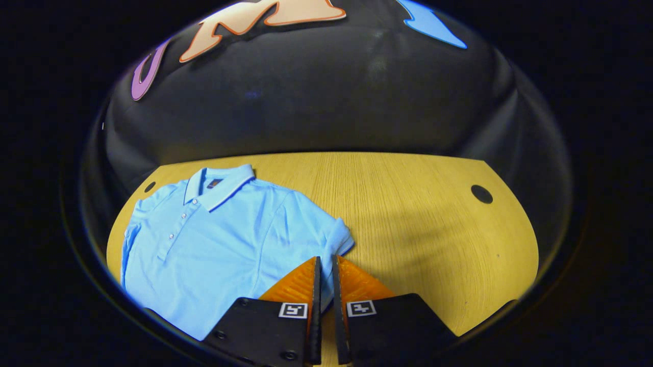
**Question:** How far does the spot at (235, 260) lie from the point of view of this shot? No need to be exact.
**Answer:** 150 millimeters

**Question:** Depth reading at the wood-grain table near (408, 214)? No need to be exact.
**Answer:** 193 millimeters

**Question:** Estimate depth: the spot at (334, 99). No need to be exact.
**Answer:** 249 millimeters

